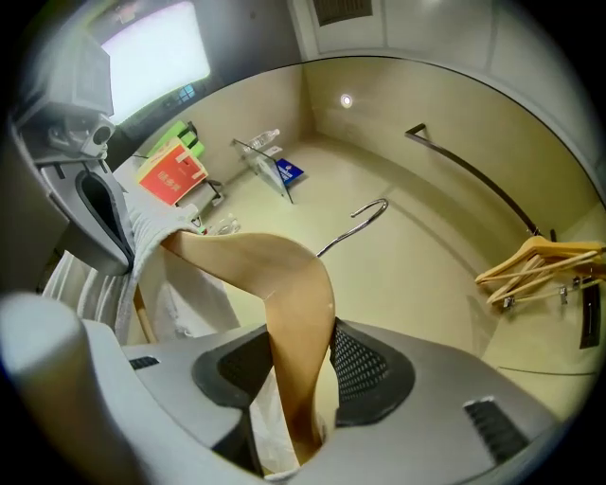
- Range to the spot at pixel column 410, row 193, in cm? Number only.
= 60.9
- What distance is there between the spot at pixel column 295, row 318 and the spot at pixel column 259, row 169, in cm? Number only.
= 85.0
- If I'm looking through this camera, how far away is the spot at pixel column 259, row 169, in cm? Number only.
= 74.6
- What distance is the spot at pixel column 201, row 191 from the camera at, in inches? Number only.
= 25.9
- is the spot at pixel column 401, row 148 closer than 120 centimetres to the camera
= yes
